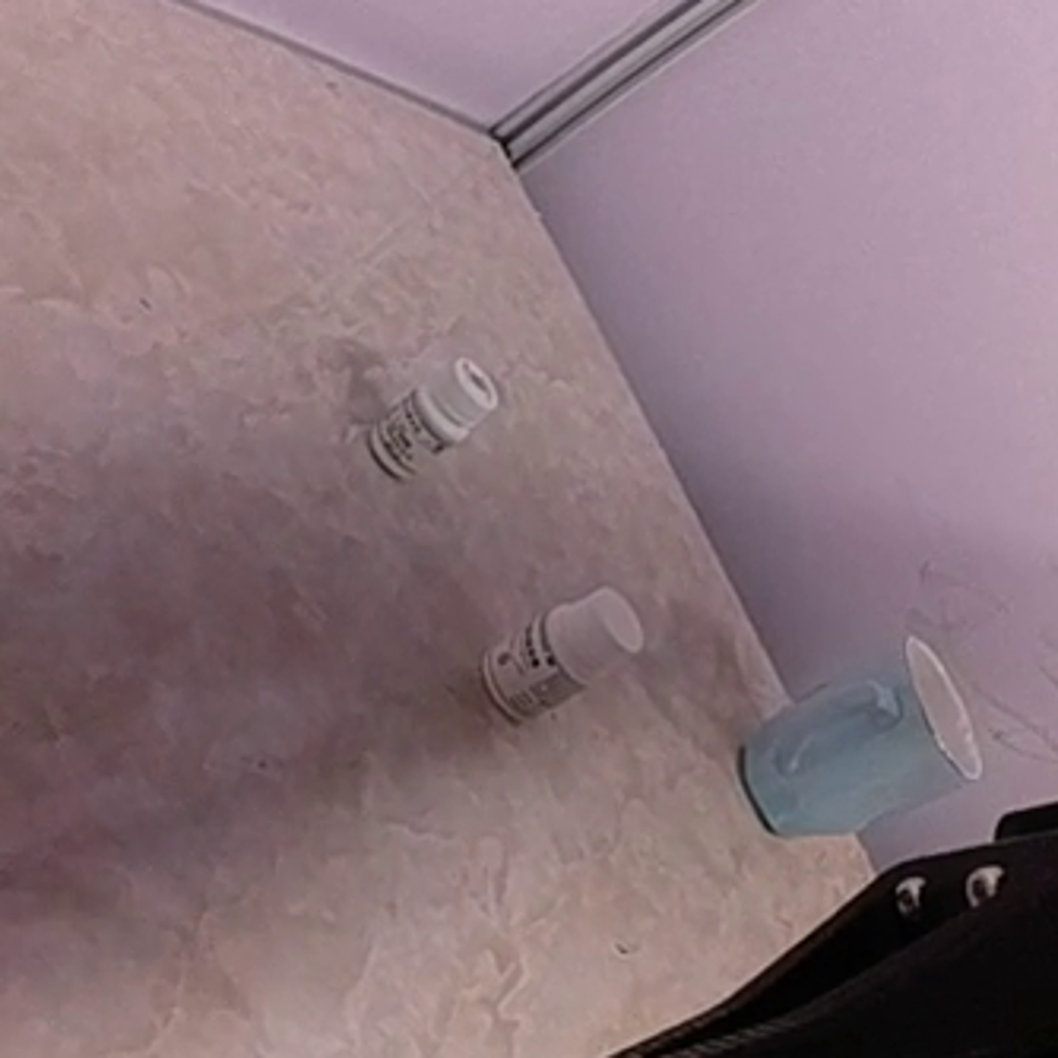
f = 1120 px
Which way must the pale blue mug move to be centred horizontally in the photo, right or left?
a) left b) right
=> a
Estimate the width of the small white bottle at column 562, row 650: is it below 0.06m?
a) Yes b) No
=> a
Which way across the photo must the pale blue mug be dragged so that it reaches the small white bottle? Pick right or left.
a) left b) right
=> a
